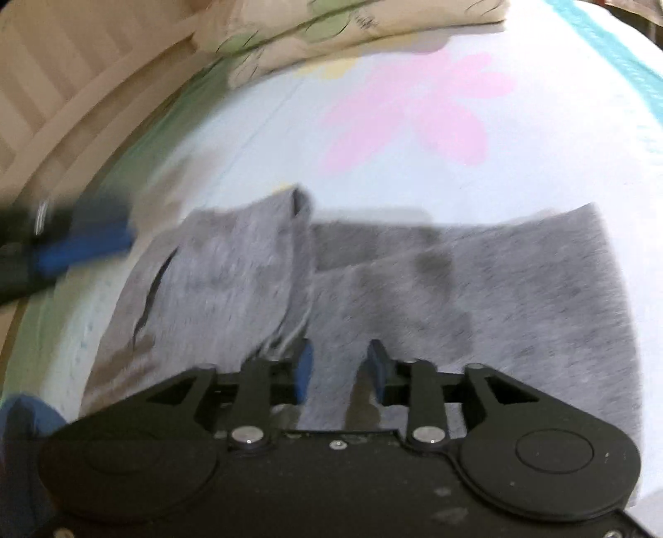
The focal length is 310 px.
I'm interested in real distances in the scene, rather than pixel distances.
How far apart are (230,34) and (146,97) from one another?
0.302 meters

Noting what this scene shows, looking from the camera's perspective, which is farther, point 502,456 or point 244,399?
point 244,399

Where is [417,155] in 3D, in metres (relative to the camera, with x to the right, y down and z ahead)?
(0.074, -0.113, 0.267)

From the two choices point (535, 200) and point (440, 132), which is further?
point (440, 132)

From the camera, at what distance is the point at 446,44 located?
41.7cm

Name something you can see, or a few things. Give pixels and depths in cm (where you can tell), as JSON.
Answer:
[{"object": "white bed sheet", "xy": [414, 177], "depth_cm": 25.0}, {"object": "wooden headboard", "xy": [62, 103]}]

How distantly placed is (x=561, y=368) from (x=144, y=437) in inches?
7.25

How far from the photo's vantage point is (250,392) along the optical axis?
0.244 feet

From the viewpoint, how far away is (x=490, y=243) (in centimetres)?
18.6

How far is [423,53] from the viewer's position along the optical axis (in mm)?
421

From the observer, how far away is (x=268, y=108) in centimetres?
48.6

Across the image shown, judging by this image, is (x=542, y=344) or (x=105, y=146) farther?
(x=105, y=146)

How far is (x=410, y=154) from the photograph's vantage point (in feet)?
0.887

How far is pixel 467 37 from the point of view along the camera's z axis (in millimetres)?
420

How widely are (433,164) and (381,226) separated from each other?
8.3cm

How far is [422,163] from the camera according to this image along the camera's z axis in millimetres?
259

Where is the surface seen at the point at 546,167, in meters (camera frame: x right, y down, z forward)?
(0.174, -0.092, 0.204)

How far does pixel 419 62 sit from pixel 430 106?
0.563ft
